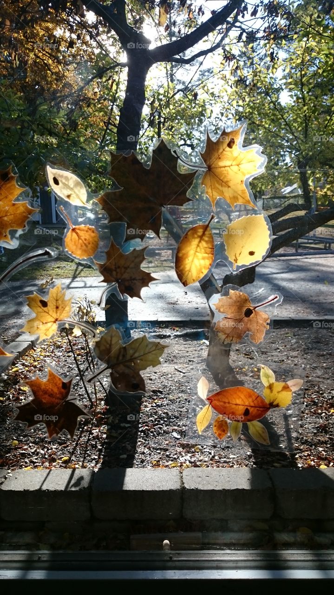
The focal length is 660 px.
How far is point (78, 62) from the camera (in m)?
1.14
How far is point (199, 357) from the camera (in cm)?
119.9
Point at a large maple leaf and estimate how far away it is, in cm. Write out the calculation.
Position in the image: (146, 190)
Edges: (110, 221), (176, 161)
Span in pixels = sqrt((176 - 110)^2 + (221 - 161)^2) = 89 px
True span: about 13.5 cm
Depth = focal length * true span / span in pixels = 660 * 13.5 / 89 = 100.1 cm
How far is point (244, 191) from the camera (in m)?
1.03
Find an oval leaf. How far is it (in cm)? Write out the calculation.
Position in the image: (195, 254)
Edges: (184, 286), (212, 215)
Span in pixels = sqrt((212 - 184)^2 + (286 - 215)^2) = 76 px
True span: about 11.8 cm
Depth = focal length * true span / span in pixels = 660 * 11.8 / 76 = 102.5 cm
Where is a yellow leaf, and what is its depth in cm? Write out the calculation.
Position in the image: (230, 167)
Edges: (231, 206), (232, 130)
Span in pixels = sqrt((232 - 231)^2 + (206 - 130)^2) = 76 px
True span: about 11.6 cm
Depth = focal length * true span / span in pixels = 660 * 11.6 / 76 = 100.7 cm
